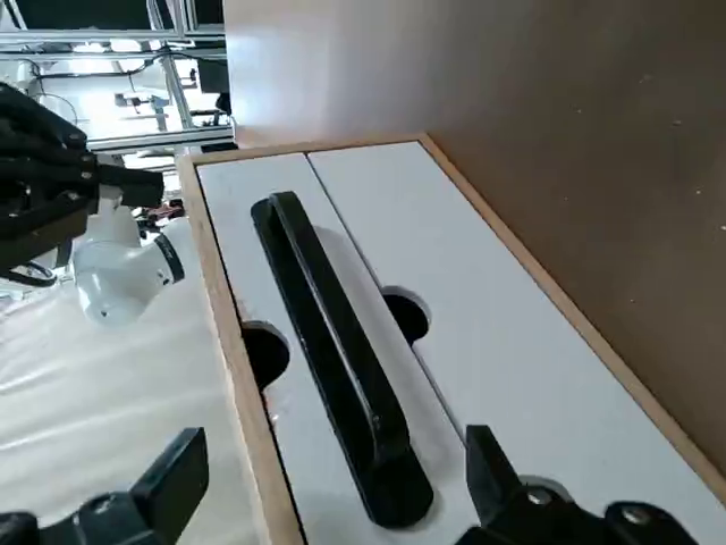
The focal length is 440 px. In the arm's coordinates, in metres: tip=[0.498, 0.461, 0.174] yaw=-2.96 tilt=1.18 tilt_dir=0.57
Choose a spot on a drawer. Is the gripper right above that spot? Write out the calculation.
Drawer: at (272, 227)
Spot straight below the gripper: (667, 313)
Offset right in the image ≈ -0.142 m
Offset up in the image ≈ 0.024 m
Image right, in the arm's axes = (cos(yaw), sin(yaw)) = (cos(-2.96), sin(-2.96)) = (-0.984, -0.181)
Image up, in the arm's axes = (-sin(yaw), cos(yaw)) = (0.181, -0.984)
Move = offset right × image right + offset up × image up = -0.142 × (-0.984, -0.181) + 0.024 × (0.181, -0.984) = (0.144, 0.002) m
Target = tip + move = (0.498, 0.461) + (0.144, 0.002) = (0.642, 0.463) m
Length of the move = √(0.144² + 0.002²) = 0.144 m
Lined up (within 0.02 m)? 0.144 ≥ 0.02, so no
